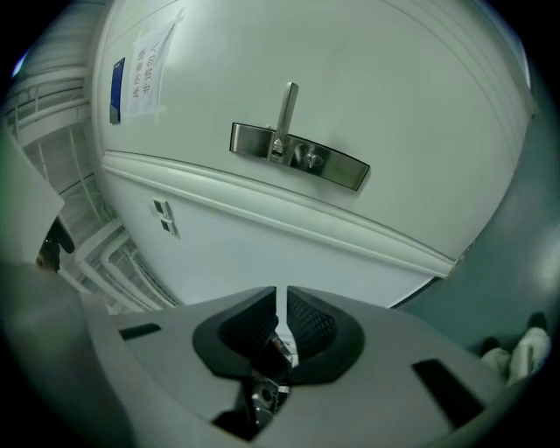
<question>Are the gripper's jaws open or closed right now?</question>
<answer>The gripper looks slightly open, with a narrow gap between its two jaws.</answer>
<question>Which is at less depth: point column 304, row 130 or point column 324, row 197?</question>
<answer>Point column 304, row 130 is closer to the camera.</answer>
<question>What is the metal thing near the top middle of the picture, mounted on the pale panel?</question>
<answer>A door handle</answer>
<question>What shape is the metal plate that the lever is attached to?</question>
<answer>A long rectangle</answer>
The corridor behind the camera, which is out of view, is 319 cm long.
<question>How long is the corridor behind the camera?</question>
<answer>The corridor behind the camera is 319 cm long.</answer>
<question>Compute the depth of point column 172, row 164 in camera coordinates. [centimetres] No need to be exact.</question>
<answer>Point column 172, row 164 sits about 33 cm away.</answer>
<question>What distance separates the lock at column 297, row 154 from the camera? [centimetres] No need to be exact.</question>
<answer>Depth: 26 cm.</answer>
